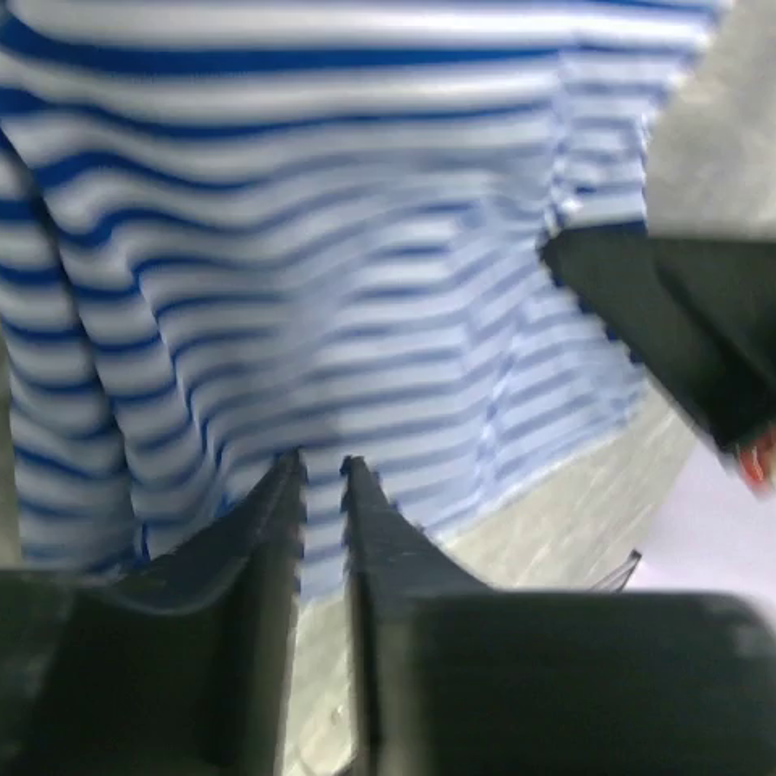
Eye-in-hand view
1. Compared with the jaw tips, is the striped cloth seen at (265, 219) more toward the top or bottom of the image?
top
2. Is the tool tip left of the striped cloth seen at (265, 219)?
no
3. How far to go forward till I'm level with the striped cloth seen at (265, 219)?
roughly 0.9 in
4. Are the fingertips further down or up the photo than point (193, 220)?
down
